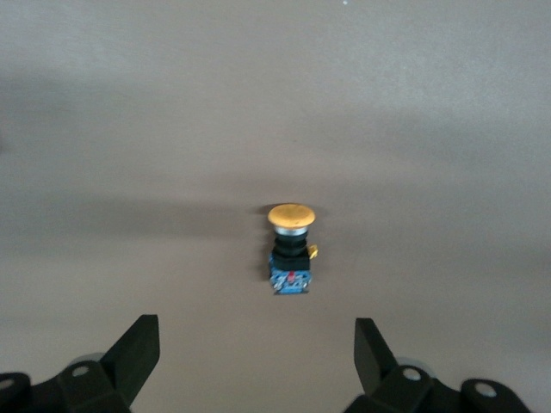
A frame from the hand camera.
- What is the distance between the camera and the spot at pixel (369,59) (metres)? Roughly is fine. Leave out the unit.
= 0.27
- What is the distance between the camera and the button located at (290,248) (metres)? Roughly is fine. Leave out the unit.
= 0.29
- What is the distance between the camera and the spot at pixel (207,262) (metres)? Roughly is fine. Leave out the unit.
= 0.32
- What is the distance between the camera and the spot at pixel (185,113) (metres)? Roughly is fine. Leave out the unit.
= 0.27
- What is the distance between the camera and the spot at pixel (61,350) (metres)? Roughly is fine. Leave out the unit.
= 0.34
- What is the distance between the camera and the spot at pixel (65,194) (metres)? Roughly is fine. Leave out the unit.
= 0.28
